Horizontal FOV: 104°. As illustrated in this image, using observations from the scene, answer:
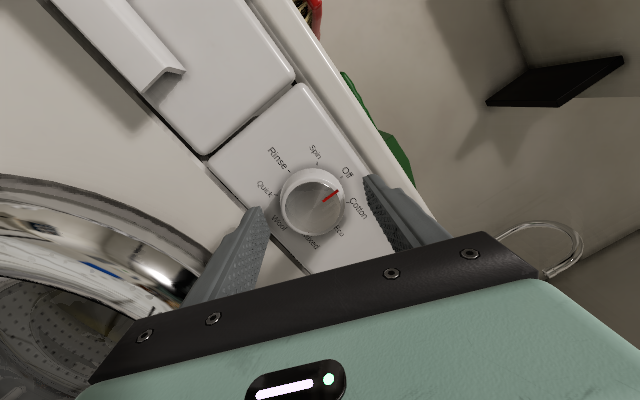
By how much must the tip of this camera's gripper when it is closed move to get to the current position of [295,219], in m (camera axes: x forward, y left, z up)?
(0.004, 0.015, -0.011)

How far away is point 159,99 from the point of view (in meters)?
0.175

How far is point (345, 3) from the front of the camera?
0.642 m

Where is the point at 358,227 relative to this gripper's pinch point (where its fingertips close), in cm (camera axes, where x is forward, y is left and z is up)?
(3.3, -3.7, -2.0)

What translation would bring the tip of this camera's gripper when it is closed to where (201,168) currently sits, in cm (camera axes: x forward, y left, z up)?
(1.2, 9.0, 2.9)

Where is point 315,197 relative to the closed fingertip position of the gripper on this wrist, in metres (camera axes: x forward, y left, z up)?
(-0.002, 0.000, 0.006)

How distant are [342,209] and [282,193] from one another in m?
0.047

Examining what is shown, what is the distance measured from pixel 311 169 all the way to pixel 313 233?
0.163ft

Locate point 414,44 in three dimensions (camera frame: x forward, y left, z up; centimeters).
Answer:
(68.3, -25.8, 42.4)

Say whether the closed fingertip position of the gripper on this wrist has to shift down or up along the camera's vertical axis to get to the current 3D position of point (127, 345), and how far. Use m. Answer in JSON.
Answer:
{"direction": "down", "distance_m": 0.036}

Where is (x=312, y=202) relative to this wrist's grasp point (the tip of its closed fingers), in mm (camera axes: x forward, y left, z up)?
(0, 2, 2)

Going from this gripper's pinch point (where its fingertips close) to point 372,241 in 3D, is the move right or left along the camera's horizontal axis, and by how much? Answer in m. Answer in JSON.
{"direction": "right", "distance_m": 0.051}

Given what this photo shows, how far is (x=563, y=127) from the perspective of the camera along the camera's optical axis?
2.573ft

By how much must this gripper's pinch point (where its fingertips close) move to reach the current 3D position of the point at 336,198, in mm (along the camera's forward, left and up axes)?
(-1, -16, 5)

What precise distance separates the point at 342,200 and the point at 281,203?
0.045 meters

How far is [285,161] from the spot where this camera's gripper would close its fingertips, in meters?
0.042

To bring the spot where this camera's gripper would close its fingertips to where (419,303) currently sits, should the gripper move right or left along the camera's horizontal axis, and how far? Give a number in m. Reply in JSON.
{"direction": "right", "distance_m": 0.026}

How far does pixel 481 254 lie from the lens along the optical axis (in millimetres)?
64

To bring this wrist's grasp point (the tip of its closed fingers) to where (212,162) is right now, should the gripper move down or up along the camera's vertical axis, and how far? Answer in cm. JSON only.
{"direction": "up", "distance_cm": 3.3}

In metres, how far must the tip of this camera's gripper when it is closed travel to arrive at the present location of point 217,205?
0.085
